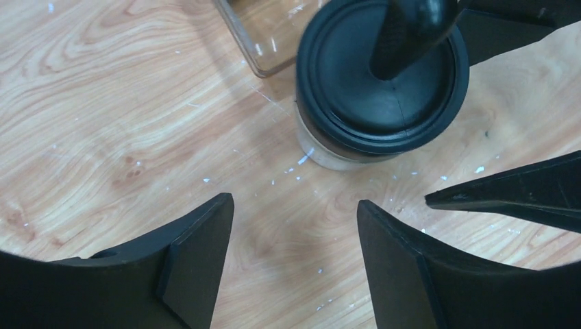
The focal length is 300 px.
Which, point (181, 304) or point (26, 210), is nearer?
point (181, 304)

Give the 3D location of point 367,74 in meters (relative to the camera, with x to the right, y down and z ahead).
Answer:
(0.025, -0.032, 0.102)

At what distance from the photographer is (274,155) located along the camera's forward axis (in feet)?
0.692

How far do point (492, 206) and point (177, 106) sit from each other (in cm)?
20.0

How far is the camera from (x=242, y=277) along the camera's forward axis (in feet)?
0.680

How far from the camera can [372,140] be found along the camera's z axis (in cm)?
10.3

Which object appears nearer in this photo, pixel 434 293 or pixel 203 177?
pixel 434 293

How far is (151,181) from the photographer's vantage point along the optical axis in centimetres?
21.1

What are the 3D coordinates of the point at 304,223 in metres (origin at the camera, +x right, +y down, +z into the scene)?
(0.006, 0.039, 0.208)

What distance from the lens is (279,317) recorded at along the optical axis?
0.206 m

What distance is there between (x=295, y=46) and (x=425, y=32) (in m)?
0.161

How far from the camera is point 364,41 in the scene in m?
0.103

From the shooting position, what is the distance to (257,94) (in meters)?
0.213

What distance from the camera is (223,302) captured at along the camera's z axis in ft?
0.678

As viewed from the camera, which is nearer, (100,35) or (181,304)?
(181,304)

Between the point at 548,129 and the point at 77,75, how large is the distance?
0.344 m

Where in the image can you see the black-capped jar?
(380,75)

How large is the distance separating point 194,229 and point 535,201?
10.9cm
